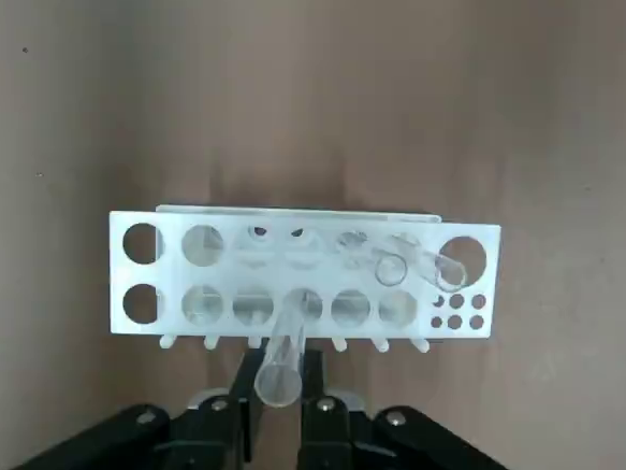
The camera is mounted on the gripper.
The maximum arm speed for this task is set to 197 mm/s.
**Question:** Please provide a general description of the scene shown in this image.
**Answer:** A white plastic rack with holes stands on a plain brownish surface, viewed from above. Clear tubes are visible at the rack, and another clear tube is positioned between the black jaws of a gripper at the bottom of the view.

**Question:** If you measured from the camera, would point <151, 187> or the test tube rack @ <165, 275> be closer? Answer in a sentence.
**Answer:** Between point <151, 187> and the test tube rack @ <165, 275>, the one more in the foreground is the test tube rack @ <165, 275>.

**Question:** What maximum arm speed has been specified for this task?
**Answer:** 197 mm/s.

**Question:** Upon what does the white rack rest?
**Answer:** The white rack rests on a plain brownish surface.

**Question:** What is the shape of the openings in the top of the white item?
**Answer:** Round.

